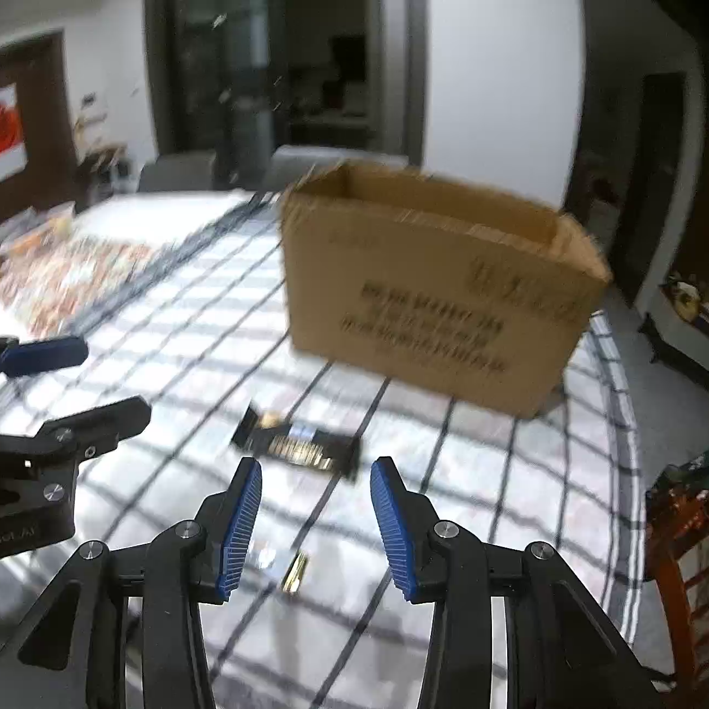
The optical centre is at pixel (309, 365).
camera frame is x right, y up, z forward. where is the black snack bar, in centimeters?
(-1.8, -4.8, 24.1)
